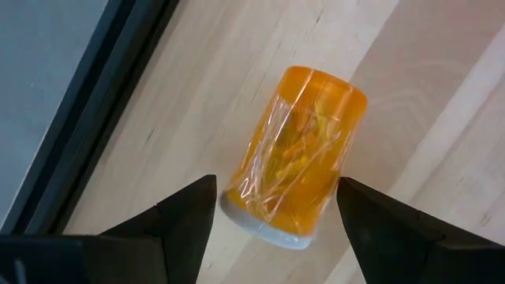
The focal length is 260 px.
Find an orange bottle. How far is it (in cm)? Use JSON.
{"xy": [295, 150], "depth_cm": 9.9}
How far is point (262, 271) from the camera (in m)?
0.145
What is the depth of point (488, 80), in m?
0.125
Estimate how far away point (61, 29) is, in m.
0.146
